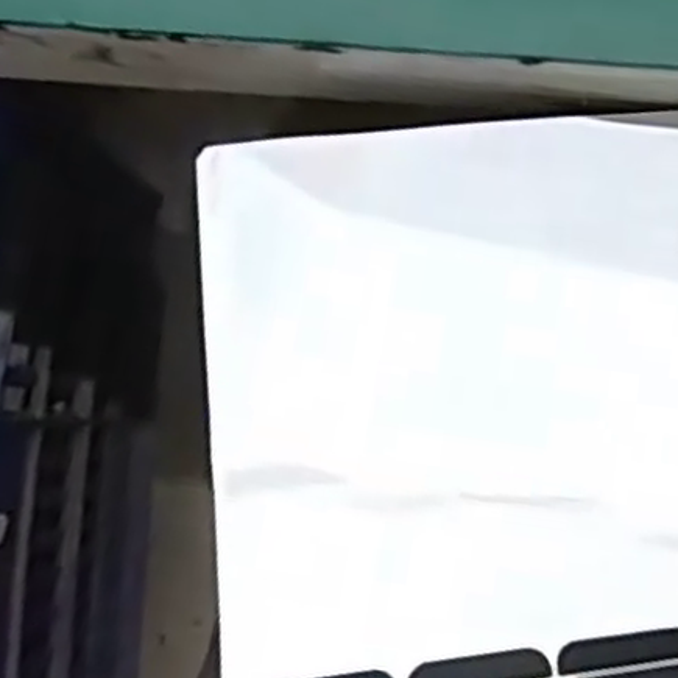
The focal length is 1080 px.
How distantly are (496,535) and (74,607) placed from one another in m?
0.384

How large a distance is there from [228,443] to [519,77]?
122 mm

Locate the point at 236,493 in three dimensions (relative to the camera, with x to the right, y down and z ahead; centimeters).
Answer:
(-2.5, 3.8, 29.1)

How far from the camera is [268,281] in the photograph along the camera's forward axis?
0.931 ft

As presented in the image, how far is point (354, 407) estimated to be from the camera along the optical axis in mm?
292

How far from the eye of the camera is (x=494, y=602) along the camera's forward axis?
0.961 feet

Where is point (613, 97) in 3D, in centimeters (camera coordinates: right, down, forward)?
(7.5, -6.6, 28.4)

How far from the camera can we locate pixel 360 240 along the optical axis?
11.23 inches

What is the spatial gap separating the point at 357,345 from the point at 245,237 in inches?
1.61

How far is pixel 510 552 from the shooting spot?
0.294 m

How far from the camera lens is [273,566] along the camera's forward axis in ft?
0.958

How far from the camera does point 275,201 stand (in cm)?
28.0

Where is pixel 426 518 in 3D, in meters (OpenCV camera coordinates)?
(0.024, 0.046, 0.295)

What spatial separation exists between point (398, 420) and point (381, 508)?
0.023 meters

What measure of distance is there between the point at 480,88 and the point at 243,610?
0.480ft

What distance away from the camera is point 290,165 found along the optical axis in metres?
0.278

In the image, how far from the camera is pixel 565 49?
0.257 metres
